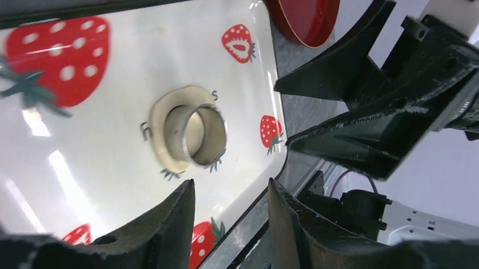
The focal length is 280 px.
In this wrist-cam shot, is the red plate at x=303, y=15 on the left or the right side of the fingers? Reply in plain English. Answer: Right, as far as I can tell.
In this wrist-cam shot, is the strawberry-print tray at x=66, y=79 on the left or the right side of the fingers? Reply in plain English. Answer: Left, as far as I can tell.
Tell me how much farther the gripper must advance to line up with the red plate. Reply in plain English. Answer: 395 millimetres from the fingertips.
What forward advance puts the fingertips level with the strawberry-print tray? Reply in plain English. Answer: About 80 millimetres.
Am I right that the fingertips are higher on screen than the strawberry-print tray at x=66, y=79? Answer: No.
